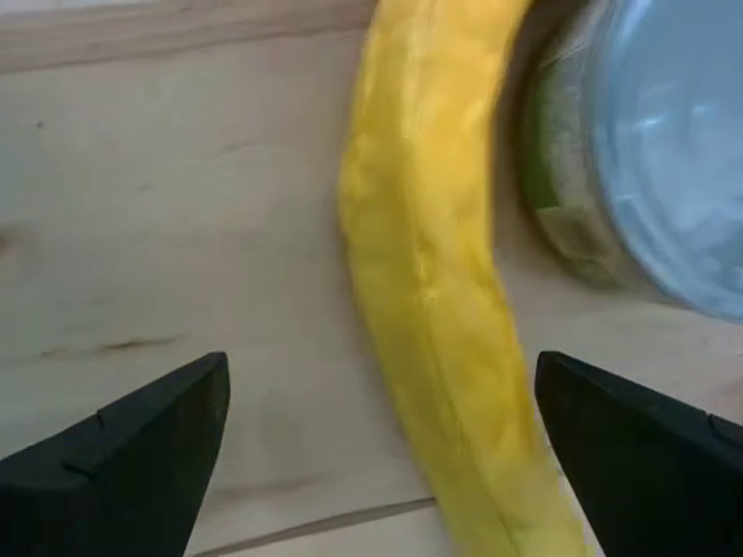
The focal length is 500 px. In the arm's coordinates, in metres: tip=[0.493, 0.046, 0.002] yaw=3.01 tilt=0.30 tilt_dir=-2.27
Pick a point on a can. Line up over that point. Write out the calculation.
Can: at (684, 147)
Going straight down, the gripper lands at: (386, 369)
Offset right in the picture ≈ 0.058 m
Offset up in the picture ≈ 0.047 m
Picture right, in the arm's axes = (cos(yaw), sin(yaw)) = (cos(3.01), sin(3.01)) = (-0.991, 0.131)
Picture up, in the arm's axes = (-sin(yaw), cos(yaw)) = (-0.131, -0.991)
Move = offset right · picture right + offset up · picture up = 0.058 · (-0.991, 0.131) + 0.047 · (-0.131, -0.991) = (-0.064, -0.039) m
Goal = tip + move = (0.493, 0.046) + (-0.064, -0.039) = (0.429, 0.007) m
Length of the move = √((-0.064)² + (-0.039)²) = 0.075 m
Already lined up (within 0.02 m)? 0.075 ≥ 0.02, so no
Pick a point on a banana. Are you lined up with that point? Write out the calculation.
Banana: at (437, 294)
Going straight down, the gripper lands at: (386, 369)
Offset right in the picture ≈ 0.005 m
Offset up in the picture ≈ 0.019 m
Picture right, in the arm's axes = (cos(yaw), sin(yaw)) = (cos(3.01), sin(3.01)) = (-0.991, 0.131)
Picture up, in the arm's axes = (-sin(yaw), cos(yaw)) = (-0.131, -0.991)
Move = offset right · picture right + offset up · picture up = 0.005 · (-0.991, 0.131) + 0.019 · (-0.131, -0.991) = (-0.007, -0.018) m
Goal = tip + move = (0.493, 0.046) + (-0.007, -0.018) = (0.486, 0.028) m
Length of the move = √((-0.007)² + (-0.018)²) = 0.019 m
Lined up (within 0.02 m)? 0.019 < 0.02, so yes
